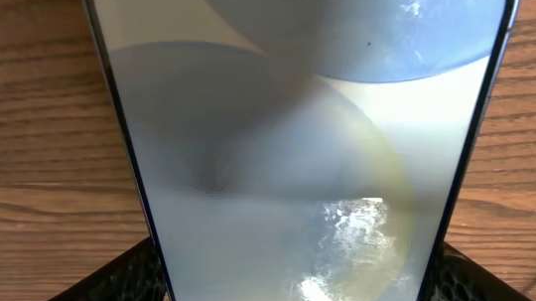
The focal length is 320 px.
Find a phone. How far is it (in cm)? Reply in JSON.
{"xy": [302, 72], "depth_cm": 6.1}
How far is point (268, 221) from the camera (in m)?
0.079
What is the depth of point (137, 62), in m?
0.062
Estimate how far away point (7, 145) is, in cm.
11.6
